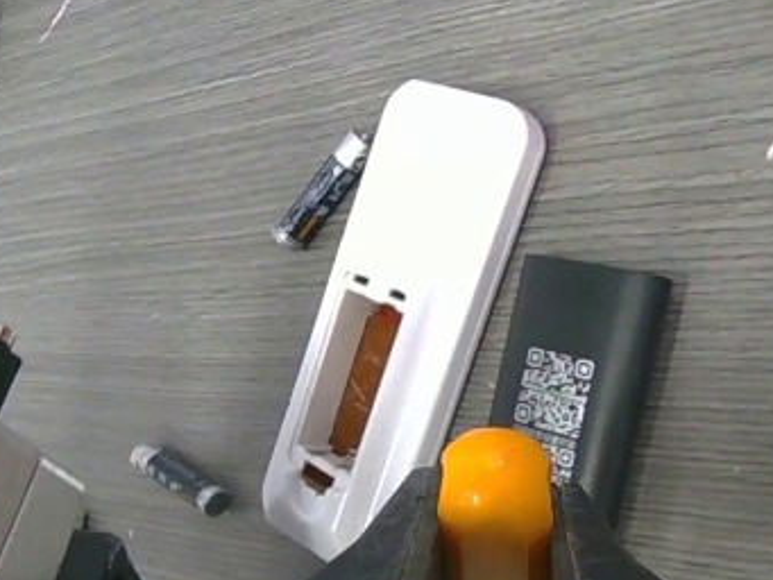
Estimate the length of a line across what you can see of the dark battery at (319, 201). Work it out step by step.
True size ≈ 4.2 cm
Edge pixels: (286, 245), (368, 136)
Size in the image = √((368 − 286)² + (245 − 136)²) = 136 px
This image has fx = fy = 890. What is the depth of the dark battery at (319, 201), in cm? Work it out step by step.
Distance from the camera = focal length × true size ÷ size in the image = 890 × 4.2 ÷ 136 = 27.5 cm
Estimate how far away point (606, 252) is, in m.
0.222
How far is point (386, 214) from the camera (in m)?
0.237
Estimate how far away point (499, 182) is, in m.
0.224
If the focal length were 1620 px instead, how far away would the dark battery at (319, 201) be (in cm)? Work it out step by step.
Distance from the camera = focal length × true size ÷ size in the image = 1620 × 4.2 ÷ 136 = 50.0 cm
